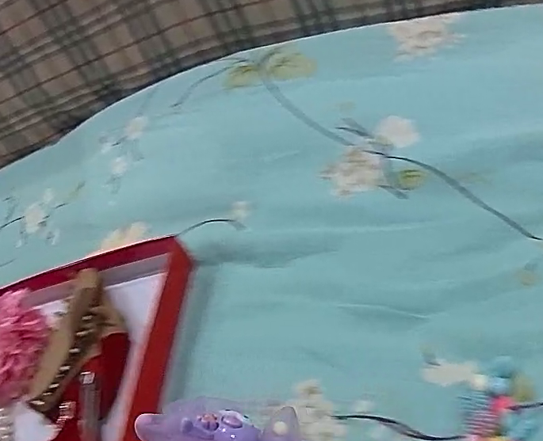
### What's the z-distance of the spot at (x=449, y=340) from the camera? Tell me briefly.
The spot at (x=449, y=340) sits about 236 mm away.

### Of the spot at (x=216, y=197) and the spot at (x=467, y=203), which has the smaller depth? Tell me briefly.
Looks like the spot at (x=467, y=203).

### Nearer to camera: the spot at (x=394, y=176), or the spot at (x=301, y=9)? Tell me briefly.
The spot at (x=394, y=176) is the nearer one.

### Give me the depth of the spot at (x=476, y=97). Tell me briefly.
Somewhere near 320 mm.

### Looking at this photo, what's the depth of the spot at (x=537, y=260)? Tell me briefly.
That's 238 mm.

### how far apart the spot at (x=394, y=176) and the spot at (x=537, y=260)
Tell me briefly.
approx 111 mm

